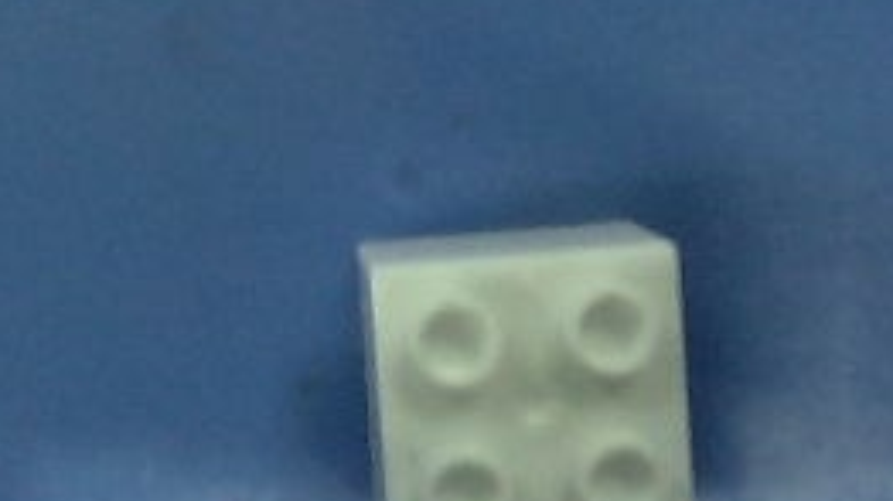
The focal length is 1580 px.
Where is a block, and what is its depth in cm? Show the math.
Location: (526, 349)
Endpoints: (374, 405), (683, 379)
Size in pixels = √((683 − 374)² + (405 − 379)²) = 310 px
Real size ≈ 3.7 cm
Distance from the camera = focal length × real size ÷ size in pixels = 1580 × 3.7 ÷ 310 = 18.9 cm
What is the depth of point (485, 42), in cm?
20.3
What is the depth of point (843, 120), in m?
0.207
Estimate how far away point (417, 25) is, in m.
0.202
